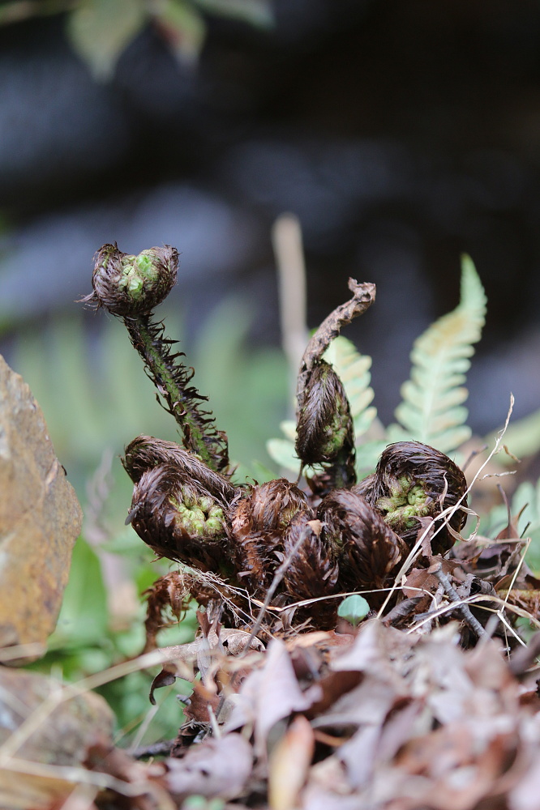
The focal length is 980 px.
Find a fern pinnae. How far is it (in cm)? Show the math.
Pixel: (443, 371)
Opposite edges: (423, 441), (470, 259)
Size in pixels = √((470 - 423)² + (441 - 259)²) = 188 px
Physical size ≈ 7.2 cm
Distance from the camera = focal length × physical size / size in pixels = 980 × 7.2 / 188 = 37.5 cm
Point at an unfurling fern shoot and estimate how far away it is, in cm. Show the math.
Pixel: (151, 342)
Opposite edges: (113, 245), (219, 471)
Size in pixels = √((219 - 113)² + (471 - 245)²) = 250 px
Physical size ≈ 6.8 cm
Distance from the camera = focal length × physical size / size in pixels = 980 × 6.8 / 250 = 26.7 cm
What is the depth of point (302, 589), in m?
0.26
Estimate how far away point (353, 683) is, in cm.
21.9
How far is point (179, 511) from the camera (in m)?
0.25
